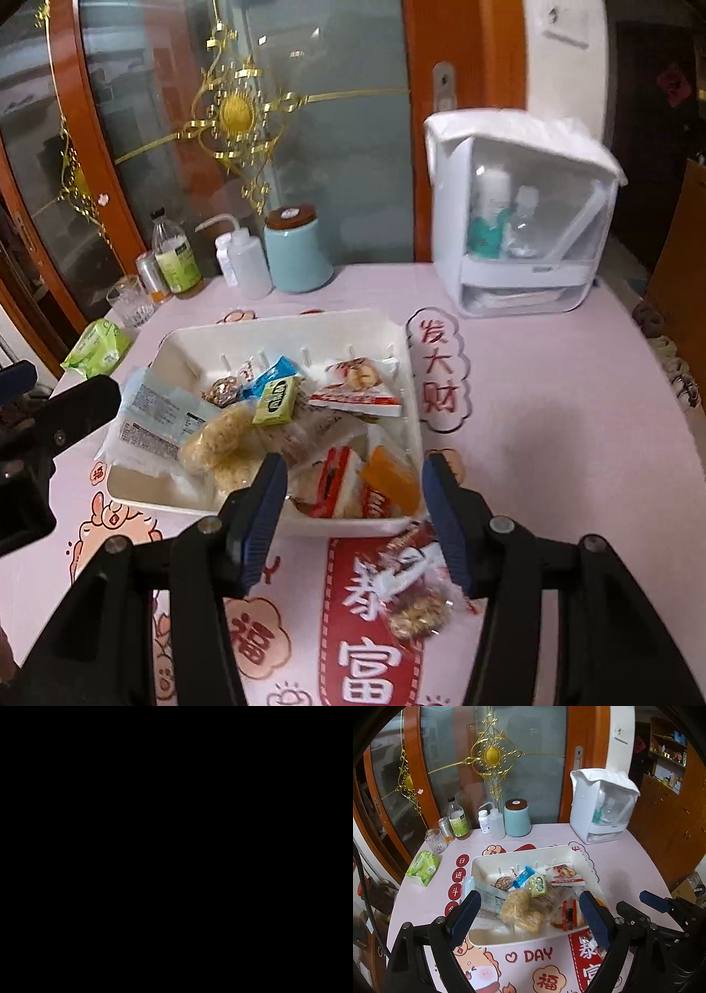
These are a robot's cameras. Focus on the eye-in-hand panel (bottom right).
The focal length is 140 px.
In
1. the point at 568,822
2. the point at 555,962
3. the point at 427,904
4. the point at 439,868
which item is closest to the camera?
the point at 555,962

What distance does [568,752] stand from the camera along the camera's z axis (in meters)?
0.413

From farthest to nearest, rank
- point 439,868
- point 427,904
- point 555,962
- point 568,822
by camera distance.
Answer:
point 568,822, point 439,868, point 427,904, point 555,962

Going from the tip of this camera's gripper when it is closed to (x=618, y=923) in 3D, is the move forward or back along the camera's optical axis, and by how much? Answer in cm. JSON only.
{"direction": "back", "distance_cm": 6.6}

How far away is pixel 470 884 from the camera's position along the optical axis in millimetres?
278

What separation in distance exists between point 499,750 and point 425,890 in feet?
1.935

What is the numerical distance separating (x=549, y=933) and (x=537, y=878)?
0.147 m

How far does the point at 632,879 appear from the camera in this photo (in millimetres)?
400

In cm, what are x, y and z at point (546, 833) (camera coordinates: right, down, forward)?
(8.1, -9.4, 57.9)

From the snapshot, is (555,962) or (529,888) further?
(529,888)

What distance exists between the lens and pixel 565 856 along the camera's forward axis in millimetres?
428

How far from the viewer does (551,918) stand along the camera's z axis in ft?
1.021

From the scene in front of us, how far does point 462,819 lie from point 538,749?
421 millimetres

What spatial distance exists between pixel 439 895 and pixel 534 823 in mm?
535

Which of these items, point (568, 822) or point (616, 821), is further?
point (568, 822)

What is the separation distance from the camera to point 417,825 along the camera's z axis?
1.931 ft

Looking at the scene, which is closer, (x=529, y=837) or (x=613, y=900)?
(x=613, y=900)

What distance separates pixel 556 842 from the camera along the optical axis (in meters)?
0.541

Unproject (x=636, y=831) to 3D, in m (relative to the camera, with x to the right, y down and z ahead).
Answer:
(1.738, -0.390, 1.635)

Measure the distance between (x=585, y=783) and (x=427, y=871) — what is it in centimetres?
64.8

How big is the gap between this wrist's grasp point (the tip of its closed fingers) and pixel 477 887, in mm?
194

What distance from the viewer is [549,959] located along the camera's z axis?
0.254 metres

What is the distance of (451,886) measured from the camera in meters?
0.396

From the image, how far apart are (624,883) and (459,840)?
69.3 cm

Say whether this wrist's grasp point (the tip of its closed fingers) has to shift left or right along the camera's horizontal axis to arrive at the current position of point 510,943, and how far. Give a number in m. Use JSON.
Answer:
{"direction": "left", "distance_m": 0.033}

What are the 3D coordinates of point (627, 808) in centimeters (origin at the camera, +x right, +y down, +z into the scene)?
(40.5, -19.2, 42.4)

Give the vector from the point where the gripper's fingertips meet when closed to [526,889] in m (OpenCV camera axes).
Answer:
(-0.005, 0.051, 0.204)
